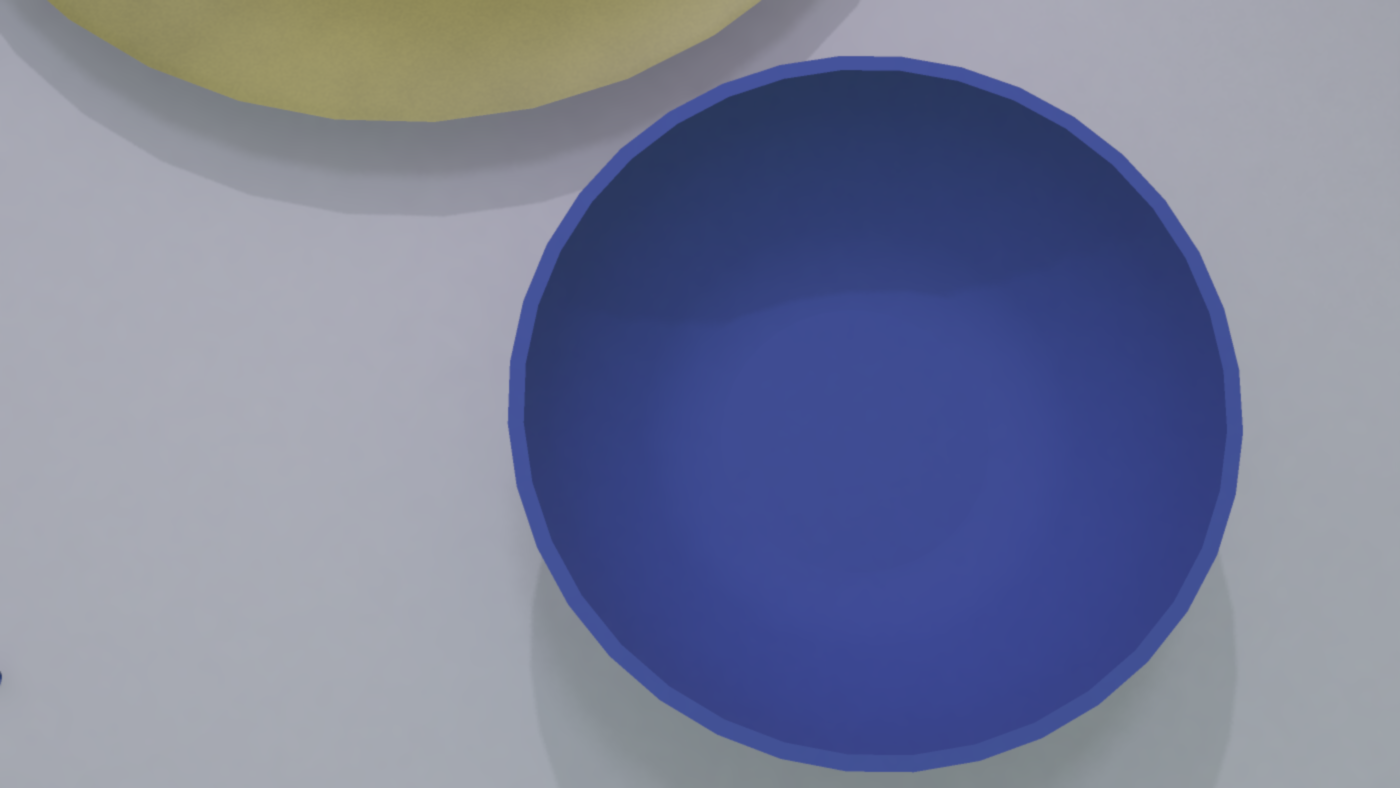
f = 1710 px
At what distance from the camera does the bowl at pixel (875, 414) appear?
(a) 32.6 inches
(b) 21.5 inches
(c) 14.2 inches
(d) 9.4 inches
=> c
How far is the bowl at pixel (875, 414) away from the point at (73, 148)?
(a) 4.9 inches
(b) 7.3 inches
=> b
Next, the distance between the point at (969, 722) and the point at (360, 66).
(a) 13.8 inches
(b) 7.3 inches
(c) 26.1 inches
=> b
